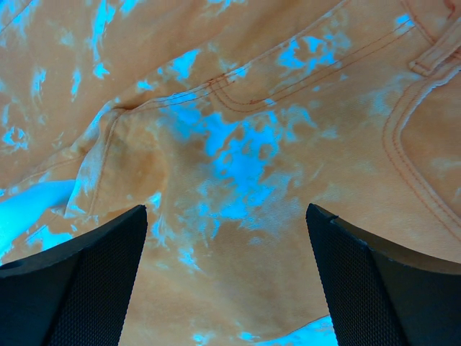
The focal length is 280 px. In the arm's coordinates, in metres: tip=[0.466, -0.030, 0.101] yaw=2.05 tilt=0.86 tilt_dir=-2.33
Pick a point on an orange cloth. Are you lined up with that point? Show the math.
Orange cloth: pixel (250, 111)
Where the gripper would land, going straight down: (255, 197)
Gap right in the picture ≈ -0.006 m
Gap up in the picture ≈ 0.064 m
Picture right, in the arm's axes = (cos(yaw), sin(yaw)) = (cos(2.05), sin(2.05)) = (-0.461, 0.887)
Picture up, in the arm's axes = (-sin(yaw), cos(yaw)) = (-0.887, -0.461)
Move = gap right · picture right + gap up · picture up = -0.006 · (-0.461, 0.887) + 0.064 · (-0.887, -0.461) = (-0.054, -0.035) m
Target = tip + move = (0.466, -0.030) + (-0.054, -0.035) = (0.412, -0.065) m
Length of the move = √((-0.054)² + (-0.035)²) = 0.064 m
Lined up (within 0.02 m)? 0.064 ≥ 0.02, so no
